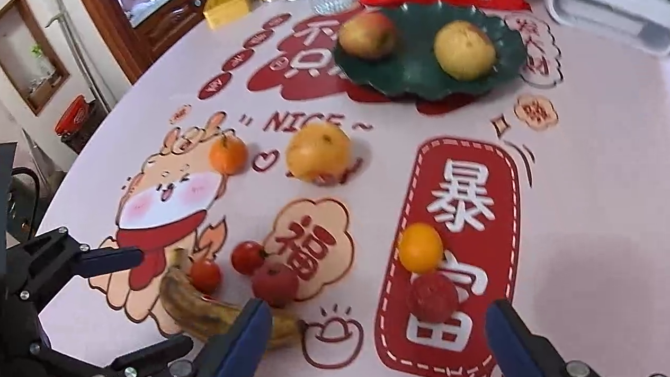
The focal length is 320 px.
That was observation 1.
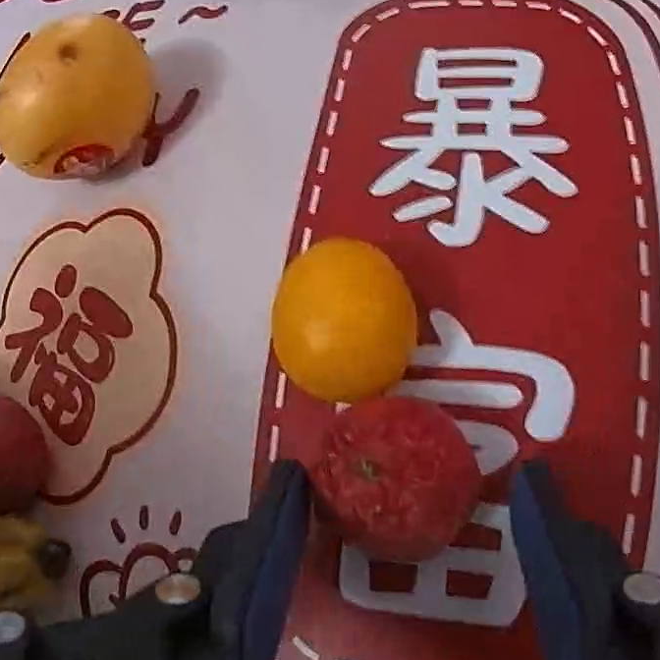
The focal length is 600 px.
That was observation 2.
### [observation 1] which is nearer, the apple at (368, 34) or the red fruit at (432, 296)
The red fruit is closer to the camera.

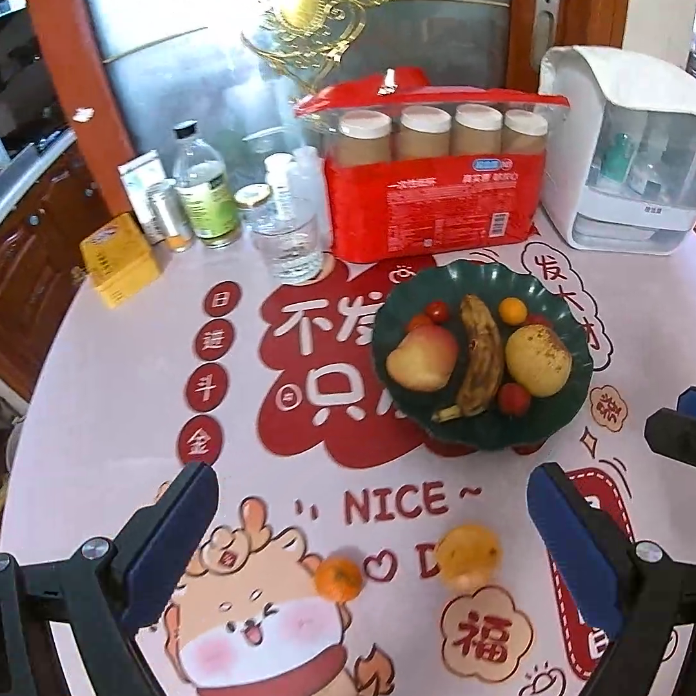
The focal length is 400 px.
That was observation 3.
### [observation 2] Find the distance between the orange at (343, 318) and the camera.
Somewhere near 4.7 in.

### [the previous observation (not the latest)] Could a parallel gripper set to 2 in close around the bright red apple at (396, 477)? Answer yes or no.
yes

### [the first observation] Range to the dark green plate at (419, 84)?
Close to 13.1 in.

